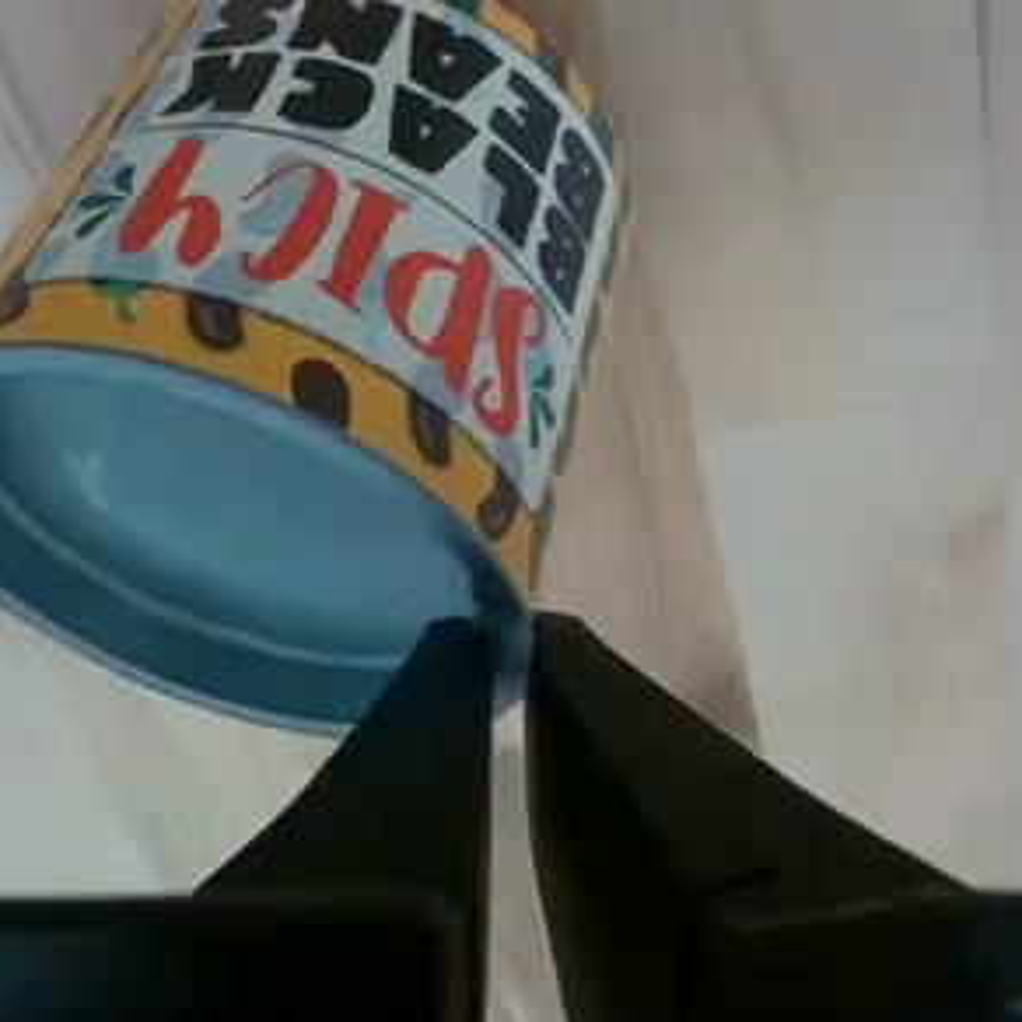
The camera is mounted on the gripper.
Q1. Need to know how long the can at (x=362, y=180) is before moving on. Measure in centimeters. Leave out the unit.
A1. 8

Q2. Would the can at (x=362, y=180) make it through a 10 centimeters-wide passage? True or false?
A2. true

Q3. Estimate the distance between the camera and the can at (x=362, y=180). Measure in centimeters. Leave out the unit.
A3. 10

